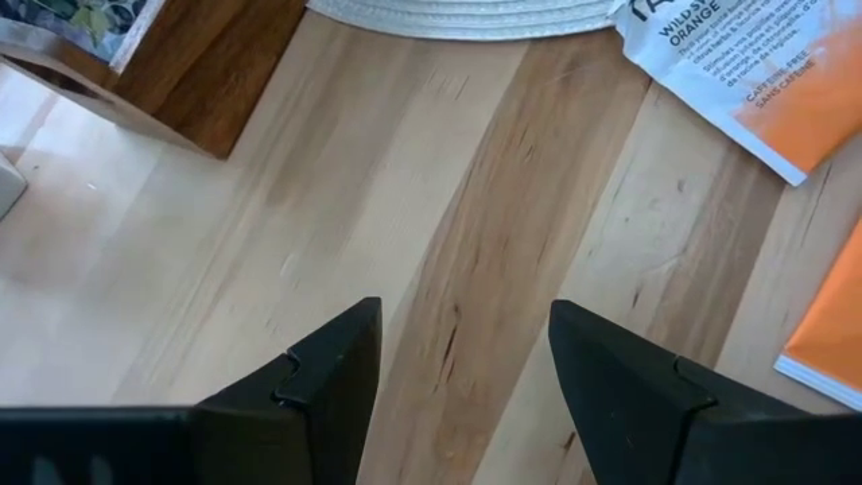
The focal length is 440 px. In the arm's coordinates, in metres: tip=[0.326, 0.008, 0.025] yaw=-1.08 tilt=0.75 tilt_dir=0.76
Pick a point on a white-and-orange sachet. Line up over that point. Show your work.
White-and-orange sachet: at (727, 81)
Spot straight below the gripper: (487, 339)
Gap right in the image ~ 0.078 m
Gap up in the image ~ 0.072 m
Image right, in the arm's axes = (cos(yaw), sin(yaw)) = (cos(-1.08), sin(-1.08)) = (0.471, -0.882)
Image up, in the arm's axes = (-sin(yaw), cos(yaw)) = (0.882, 0.471)
Move = gap right * image right + gap up * image up = 0.078 * (0.471, -0.882) + 0.072 * (0.882, 0.471) = (0.100, -0.035) m
Target = tip + move = (0.326, 0.008) + (0.100, -0.035) = (0.426, -0.027) m
Distance to move = sqrt(0.100**2 + (-0.035)**2) = 0.106 m
Lined up before moving (within 0.02 m)? 0.106 >= 0.02, so no
